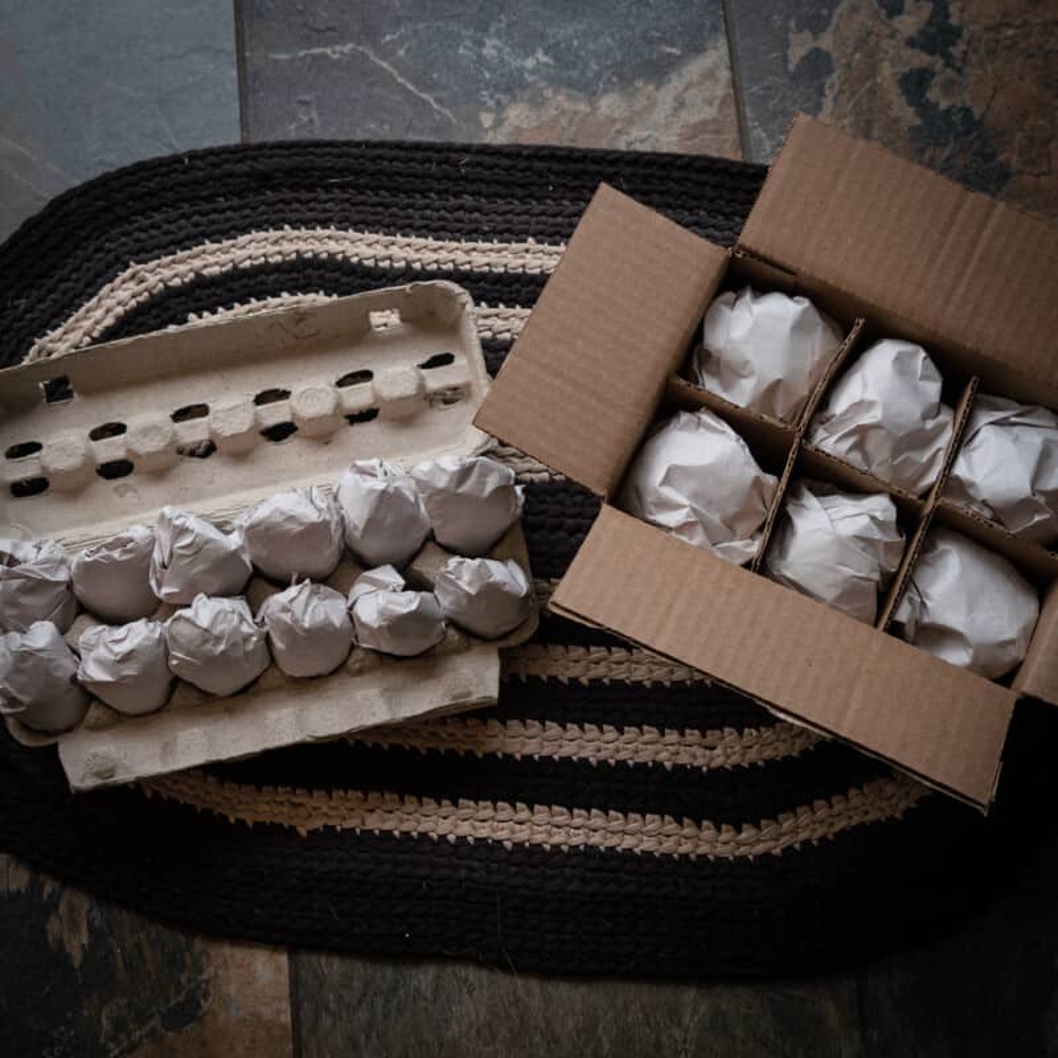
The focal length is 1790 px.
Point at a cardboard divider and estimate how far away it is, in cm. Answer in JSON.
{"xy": [926, 511], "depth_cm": 97.6}
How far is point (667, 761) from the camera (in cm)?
115.3
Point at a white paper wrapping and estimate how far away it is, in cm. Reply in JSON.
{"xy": [700, 486], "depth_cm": 96.6}
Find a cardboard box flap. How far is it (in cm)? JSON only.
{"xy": [794, 653], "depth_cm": 91.6}
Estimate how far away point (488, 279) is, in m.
1.220
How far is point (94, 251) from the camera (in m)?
1.229
